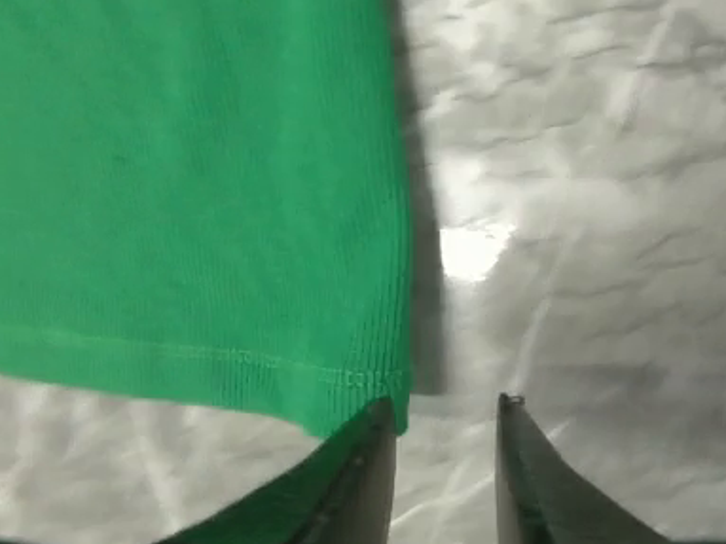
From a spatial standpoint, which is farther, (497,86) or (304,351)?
(304,351)

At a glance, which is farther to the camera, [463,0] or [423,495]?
[423,495]

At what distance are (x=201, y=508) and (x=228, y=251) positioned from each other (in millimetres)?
85

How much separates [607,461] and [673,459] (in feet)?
0.05

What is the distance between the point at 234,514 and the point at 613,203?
10.4cm

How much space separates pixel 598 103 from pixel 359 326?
0.07 m

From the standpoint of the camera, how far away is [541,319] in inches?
6.64

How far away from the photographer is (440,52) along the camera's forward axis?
162 millimetres

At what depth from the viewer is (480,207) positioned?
167 millimetres

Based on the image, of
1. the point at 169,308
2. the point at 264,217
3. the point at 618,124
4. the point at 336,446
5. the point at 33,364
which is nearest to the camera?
the point at 336,446

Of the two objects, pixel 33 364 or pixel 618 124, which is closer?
pixel 618 124

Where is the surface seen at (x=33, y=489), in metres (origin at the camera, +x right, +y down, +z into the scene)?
(-0.107, 0.072, 0.256)

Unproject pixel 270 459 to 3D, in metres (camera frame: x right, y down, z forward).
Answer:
(-0.026, 0.053, 0.212)

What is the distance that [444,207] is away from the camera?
0.560 feet

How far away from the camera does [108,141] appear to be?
20.0cm

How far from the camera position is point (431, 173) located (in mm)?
170

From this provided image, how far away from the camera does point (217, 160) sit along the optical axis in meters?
0.19

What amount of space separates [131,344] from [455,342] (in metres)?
0.09

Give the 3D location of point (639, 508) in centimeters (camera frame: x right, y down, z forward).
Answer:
(6.7, 5.8, 17.1)

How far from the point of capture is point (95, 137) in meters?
0.20

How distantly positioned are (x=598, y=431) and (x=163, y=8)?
14.1 cm

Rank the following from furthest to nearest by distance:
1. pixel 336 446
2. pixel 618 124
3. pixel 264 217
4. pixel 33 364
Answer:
pixel 33 364
pixel 264 217
pixel 618 124
pixel 336 446

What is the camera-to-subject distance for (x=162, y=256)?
20.3cm
